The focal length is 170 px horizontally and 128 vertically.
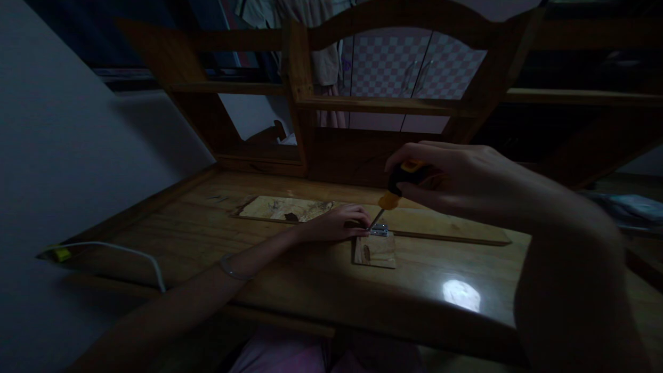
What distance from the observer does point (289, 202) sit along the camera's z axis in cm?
40.2

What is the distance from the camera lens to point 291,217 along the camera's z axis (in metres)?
0.36

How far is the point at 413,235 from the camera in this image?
0.31m

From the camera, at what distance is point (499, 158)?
0.372 ft

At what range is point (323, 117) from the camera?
1.03m

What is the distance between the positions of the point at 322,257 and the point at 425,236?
0.20 meters

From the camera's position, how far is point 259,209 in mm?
386

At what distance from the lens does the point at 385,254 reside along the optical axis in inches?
11.26

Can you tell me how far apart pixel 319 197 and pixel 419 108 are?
334 millimetres

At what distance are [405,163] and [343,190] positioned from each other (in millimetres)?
311

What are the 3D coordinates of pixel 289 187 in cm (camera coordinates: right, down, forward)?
(-12.1, 0.5, 48.3)

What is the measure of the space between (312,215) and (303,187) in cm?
14.7

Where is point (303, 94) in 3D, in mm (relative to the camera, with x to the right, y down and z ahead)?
(-62, -264, 363)

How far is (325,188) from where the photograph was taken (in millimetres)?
480

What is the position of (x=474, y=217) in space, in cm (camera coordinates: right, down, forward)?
(10.1, 2.9, 11.1)

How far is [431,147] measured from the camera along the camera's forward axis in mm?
131
